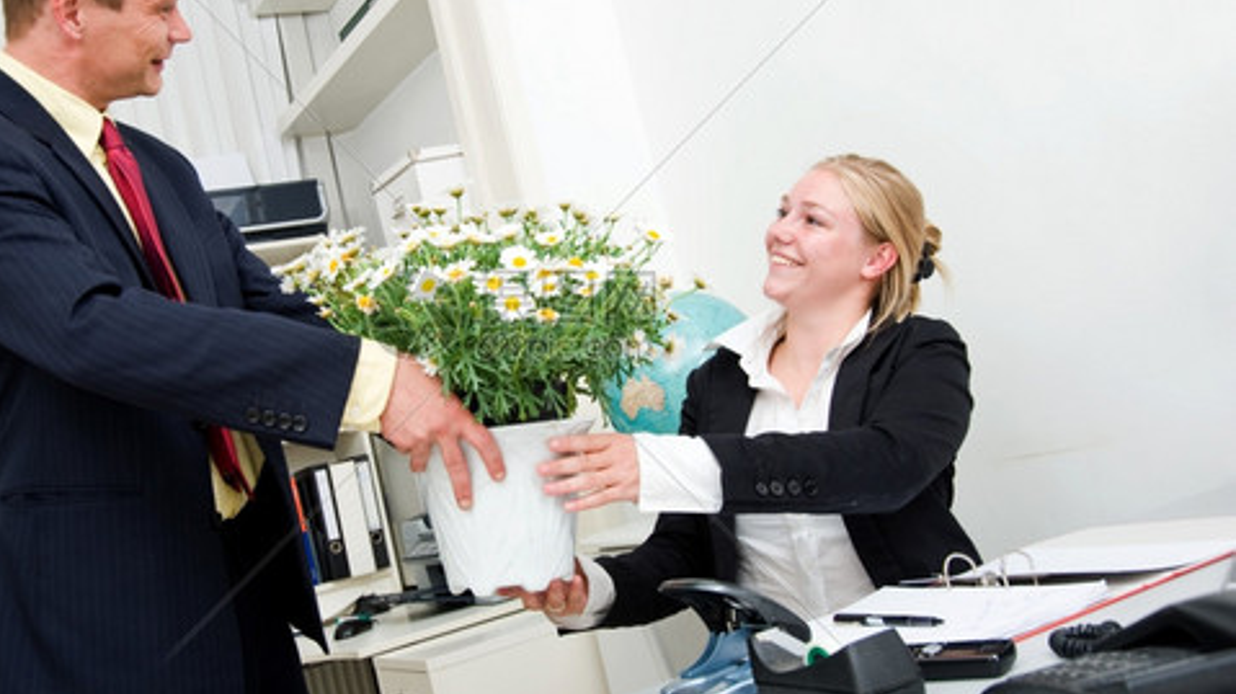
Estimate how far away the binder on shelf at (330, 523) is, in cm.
334.8
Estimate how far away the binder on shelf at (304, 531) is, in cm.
336.9
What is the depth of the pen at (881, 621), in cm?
113.3
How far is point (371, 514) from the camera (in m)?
3.404
